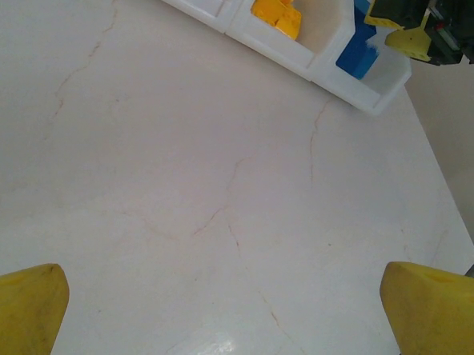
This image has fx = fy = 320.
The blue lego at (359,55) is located 405 mm from the end effector's fingertips.
